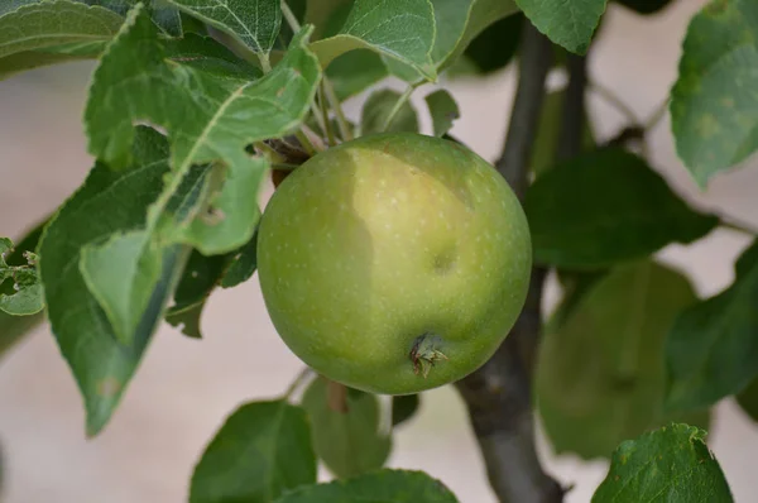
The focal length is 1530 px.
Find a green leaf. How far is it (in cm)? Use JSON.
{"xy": [72, 290], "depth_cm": 35.3}
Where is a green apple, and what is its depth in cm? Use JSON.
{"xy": [394, 262], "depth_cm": 38.5}
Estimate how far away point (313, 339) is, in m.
0.392
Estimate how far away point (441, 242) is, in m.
0.389
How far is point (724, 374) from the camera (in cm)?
53.3
